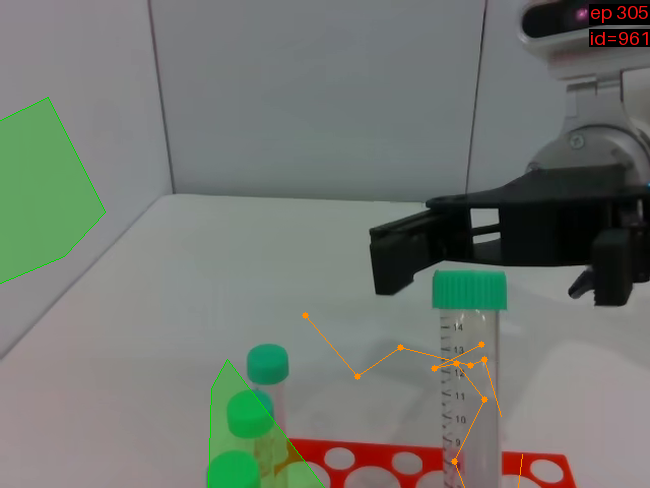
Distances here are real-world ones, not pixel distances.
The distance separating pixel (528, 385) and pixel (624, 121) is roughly 0.230 meters.
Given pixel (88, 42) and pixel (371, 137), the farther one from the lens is pixel (371, 137).
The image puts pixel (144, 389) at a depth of 0.463 meters.
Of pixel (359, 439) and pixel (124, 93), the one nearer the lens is pixel (359, 439).
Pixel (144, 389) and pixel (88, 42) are 0.345 meters apart.
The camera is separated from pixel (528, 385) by 0.472 meters.
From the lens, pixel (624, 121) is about 0.315 meters away.
